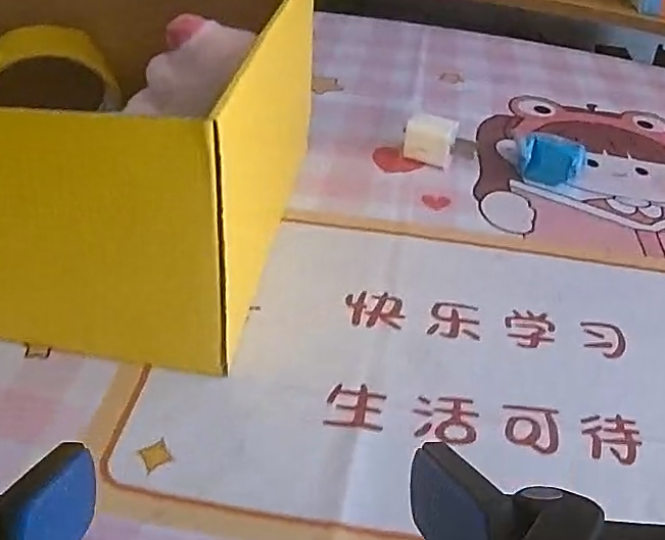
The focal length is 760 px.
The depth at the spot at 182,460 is 27.7 cm.
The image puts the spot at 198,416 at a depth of 29.5 cm.
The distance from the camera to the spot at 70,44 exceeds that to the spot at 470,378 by 8.8 cm.
